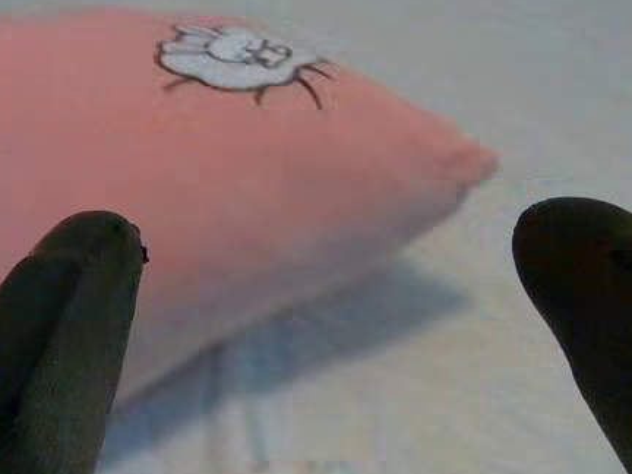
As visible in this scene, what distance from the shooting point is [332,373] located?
0.303 meters

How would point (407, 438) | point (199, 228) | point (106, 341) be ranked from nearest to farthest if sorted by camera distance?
point (106, 341) → point (199, 228) → point (407, 438)

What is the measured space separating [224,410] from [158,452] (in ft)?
0.110

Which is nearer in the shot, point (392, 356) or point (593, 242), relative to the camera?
point (593, 242)

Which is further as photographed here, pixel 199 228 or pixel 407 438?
pixel 407 438

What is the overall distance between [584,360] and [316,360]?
22.5 centimetres

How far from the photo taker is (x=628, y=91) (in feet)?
1.842

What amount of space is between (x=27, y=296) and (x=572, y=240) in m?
0.075

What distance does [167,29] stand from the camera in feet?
0.899

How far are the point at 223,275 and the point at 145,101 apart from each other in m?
0.076

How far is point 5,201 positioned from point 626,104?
1.745 feet

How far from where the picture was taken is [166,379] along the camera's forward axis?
0.287m

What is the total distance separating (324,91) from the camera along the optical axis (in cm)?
25.9

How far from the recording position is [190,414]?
0.904 ft

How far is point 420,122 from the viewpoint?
0.872 feet

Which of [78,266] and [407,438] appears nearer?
[78,266]

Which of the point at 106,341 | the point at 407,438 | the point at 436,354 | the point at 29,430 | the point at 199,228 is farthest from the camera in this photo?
the point at 436,354

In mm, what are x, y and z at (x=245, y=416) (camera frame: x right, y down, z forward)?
(-33, 81, 277)

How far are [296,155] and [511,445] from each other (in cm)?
16.7

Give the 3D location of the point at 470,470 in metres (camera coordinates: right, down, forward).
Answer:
(0.068, 0.102, 0.273)

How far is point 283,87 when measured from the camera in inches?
10.09

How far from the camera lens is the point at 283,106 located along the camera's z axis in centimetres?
24.7

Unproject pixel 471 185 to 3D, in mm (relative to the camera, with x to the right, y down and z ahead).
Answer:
(70, -24, 272)
